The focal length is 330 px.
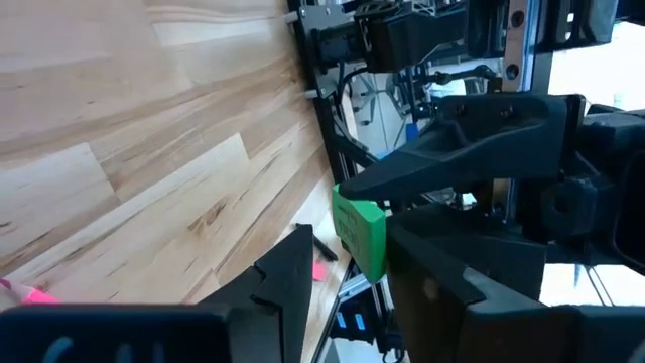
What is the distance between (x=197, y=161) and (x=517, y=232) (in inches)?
9.30

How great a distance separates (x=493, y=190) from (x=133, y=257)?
22.1 cm

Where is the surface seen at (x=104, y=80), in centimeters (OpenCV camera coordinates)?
(-14.1, -6.7, 20.7)

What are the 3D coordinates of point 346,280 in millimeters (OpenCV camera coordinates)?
(37, 166, 563)

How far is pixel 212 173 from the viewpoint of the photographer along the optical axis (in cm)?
28.9

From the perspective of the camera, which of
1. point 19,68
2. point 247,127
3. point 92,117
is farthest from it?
point 247,127

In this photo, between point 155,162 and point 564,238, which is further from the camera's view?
point 155,162

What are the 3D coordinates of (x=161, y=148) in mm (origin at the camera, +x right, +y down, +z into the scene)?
(-122, -27, 243)

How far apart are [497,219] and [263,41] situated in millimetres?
331

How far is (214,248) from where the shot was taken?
28.4cm

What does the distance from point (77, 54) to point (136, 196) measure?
0.303ft

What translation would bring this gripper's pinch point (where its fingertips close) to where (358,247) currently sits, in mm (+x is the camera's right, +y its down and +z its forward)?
(1, 3, 3)

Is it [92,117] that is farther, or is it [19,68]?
[92,117]

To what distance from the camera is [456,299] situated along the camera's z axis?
0.062 meters

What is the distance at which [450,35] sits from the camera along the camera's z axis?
16.88 inches

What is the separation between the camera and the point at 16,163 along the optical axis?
16.4 centimetres

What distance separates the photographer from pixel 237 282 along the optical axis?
0.066 m

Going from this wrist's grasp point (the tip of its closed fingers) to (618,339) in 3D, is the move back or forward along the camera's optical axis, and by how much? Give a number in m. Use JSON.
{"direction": "back", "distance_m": 0.073}

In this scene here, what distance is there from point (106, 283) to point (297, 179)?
26.2 centimetres

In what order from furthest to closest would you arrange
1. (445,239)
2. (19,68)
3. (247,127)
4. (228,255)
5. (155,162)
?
(247,127)
(228,255)
(155,162)
(19,68)
(445,239)

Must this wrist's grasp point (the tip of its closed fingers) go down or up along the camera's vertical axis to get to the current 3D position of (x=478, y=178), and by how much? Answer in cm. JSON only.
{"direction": "up", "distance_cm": 2.1}

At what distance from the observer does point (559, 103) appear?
126mm

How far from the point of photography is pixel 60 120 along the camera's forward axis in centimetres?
18.3

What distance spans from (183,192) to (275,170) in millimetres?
138

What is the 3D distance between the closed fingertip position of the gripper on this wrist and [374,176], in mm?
32

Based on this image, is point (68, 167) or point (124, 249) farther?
point (124, 249)

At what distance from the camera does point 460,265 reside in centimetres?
7.6
